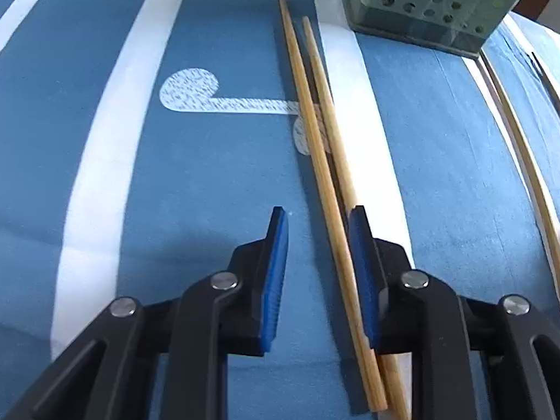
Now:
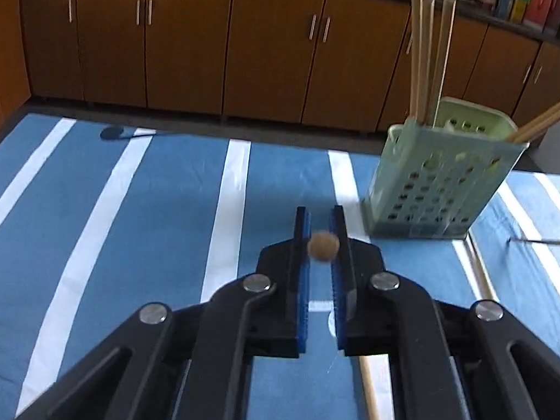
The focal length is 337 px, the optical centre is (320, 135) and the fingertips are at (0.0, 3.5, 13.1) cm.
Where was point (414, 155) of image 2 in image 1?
out of view
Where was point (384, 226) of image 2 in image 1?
[376, 14]
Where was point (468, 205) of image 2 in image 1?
[486, 7]
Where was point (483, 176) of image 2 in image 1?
out of view
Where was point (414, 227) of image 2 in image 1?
[416, 23]
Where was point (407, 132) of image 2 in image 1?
out of view
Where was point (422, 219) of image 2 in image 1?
[427, 12]
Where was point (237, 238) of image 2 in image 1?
[170, 22]
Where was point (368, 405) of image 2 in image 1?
[340, 280]
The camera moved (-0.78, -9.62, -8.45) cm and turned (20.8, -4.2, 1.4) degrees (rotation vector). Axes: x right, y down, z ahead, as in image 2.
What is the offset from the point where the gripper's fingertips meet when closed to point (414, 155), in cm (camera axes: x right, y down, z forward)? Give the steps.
In image 1: out of view, so can't triangulate
Depth by eye ≈ 28.5 cm
Right of the camera ≈ 8.2 cm
Down from the camera ≈ 1.8 cm
Offset = (right, down, depth) - fingertips = (8.2, 1.8, 28.5) - (0.0, 3.5, 13.1) = (8.2, -1.7, 15.4) cm
If I closed now, would that point be between the fingertips? no
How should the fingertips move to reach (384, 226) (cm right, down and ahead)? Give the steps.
In image 1: (376, 14)
Lens distortion: too large to triangulate
Depth by eye ≈ 34.1 cm
Right of the camera ≈ 6.8 cm
Down from the camera ≈ 9.6 cm
Offset = (right, down, depth) - fingertips = (6.8, 9.6, 34.1) - (0.0, 3.5, 13.1) = (6.8, 6.1, 21.0) cm
If I closed now, would that point be between the fingertips? no
